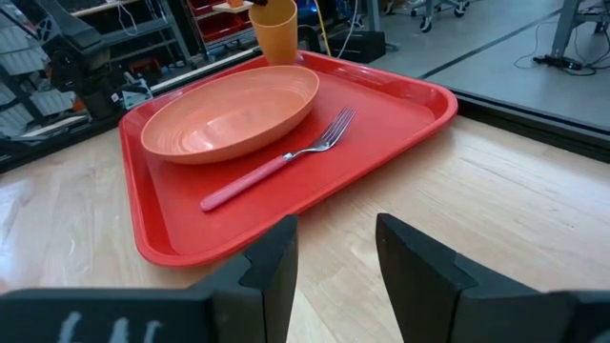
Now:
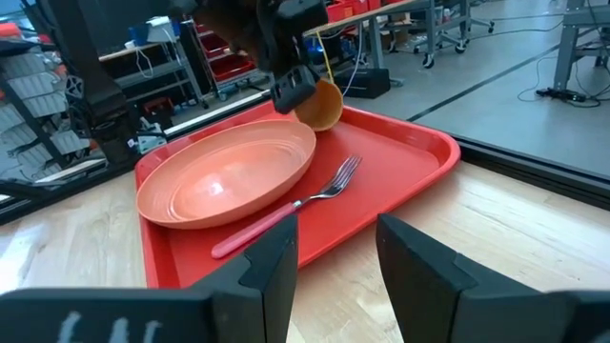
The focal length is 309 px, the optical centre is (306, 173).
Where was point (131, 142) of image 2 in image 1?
[115, 97]
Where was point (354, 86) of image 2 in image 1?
[348, 49]
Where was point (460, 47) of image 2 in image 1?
[460, 10]
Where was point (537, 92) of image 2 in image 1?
[533, 59]
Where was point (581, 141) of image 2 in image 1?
[573, 110]
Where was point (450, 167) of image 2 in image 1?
[446, 120]
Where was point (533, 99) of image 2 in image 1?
[529, 66]
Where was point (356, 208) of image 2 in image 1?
[351, 161]
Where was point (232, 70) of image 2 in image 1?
[221, 31]
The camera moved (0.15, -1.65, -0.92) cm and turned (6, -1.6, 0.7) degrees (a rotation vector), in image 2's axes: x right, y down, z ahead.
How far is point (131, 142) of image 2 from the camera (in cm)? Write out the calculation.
In image 1: (115, 97)
Lens distortion: small
Without the rotation = (115, 97) rotated by (-6, 1.6, -0.7) degrees = (130, 134)
Disparity in y = 134 − 142 = -8 px, too small to triangulate
Depth ≈ 58.2 cm
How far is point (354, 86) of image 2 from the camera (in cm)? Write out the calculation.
In image 1: (348, 49)
Lens distortion: small
Without the rotation = (348, 49) rotated by (-6, 1.6, -0.7) degrees = (354, 84)
Disparity in y = 84 − 86 = -2 px, too small to triangulate
Depth ≈ 311.4 cm
